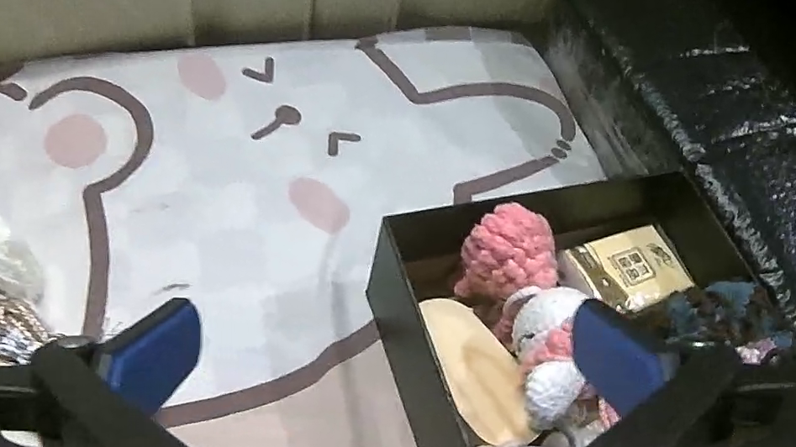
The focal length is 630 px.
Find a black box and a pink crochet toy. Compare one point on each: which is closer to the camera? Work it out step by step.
Black box: at (623, 202), depth ≈ 36.4 cm
Pink crochet toy: at (511, 247), depth ≈ 30.2 cm
Compare the depths: 30.2 < 36.4
Closer: pink crochet toy
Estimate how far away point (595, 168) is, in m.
0.44
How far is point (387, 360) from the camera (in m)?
0.32
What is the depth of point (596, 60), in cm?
43.1
